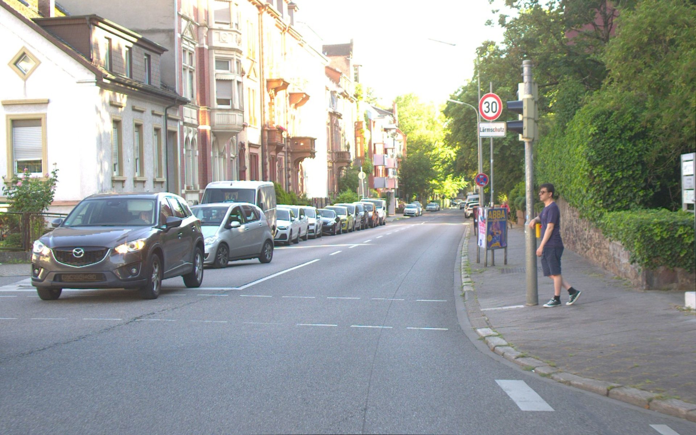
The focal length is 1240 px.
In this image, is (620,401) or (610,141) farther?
(610,141)

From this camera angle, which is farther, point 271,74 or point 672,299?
point 271,74

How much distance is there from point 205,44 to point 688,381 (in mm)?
47893

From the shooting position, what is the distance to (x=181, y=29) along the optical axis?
5291cm

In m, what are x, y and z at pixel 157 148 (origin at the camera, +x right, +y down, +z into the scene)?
(-7.23, -2.49, 47.73)

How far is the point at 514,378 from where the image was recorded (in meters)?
10.9

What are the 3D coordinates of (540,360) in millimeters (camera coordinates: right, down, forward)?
(1867, 1402, 11897)

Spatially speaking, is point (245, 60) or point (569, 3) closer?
point (569, 3)

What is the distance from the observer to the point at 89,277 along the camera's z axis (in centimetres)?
1811

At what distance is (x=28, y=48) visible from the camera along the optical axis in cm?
4172

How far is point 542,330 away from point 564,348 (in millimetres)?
1705

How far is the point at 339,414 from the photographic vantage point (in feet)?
29.5

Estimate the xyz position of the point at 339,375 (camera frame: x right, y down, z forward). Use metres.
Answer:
(-0.06, 1.43, 11.01)

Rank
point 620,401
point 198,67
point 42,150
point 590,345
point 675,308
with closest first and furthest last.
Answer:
point 620,401 → point 590,345 → point 675,308 → point 42,150 → point 198,67

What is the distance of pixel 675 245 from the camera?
1797 centimetres

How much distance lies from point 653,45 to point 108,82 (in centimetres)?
2302

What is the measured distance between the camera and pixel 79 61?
41503mm

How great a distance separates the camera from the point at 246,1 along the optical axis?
59.7 metres

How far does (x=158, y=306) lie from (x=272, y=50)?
56919 mm

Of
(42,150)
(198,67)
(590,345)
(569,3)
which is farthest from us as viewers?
(198,67)

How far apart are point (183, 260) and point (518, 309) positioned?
5.85 m

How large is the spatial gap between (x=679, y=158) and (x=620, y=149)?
1.06 m

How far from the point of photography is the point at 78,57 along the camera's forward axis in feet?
136
